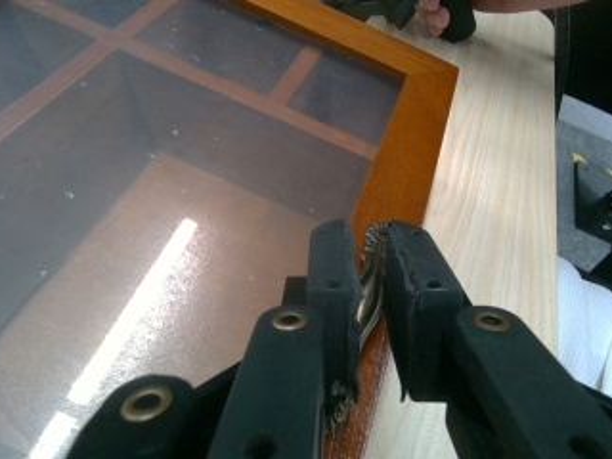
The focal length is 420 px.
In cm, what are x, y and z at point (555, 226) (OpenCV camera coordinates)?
(14.8, -0.2, 23.7)

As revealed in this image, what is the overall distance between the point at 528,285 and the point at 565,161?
1.50 meters

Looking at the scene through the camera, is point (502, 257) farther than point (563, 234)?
No

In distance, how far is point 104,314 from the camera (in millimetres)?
143

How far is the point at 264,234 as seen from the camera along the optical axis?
0.18 metres

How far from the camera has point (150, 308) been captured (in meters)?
0.15

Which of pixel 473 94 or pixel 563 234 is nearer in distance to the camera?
pixel 473 94

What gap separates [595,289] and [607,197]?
1.30 metres

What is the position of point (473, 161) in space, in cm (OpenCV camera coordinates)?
(10.4, -4.2, 25.2)

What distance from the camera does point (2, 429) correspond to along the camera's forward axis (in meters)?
0.11

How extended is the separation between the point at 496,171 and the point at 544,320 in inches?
3.79

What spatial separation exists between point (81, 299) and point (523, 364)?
138mm

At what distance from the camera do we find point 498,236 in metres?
0.22

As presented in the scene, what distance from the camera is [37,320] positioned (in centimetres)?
13.3

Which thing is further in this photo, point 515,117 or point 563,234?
point 563,234

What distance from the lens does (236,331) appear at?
0.15m

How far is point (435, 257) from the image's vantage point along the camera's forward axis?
8.7 cm
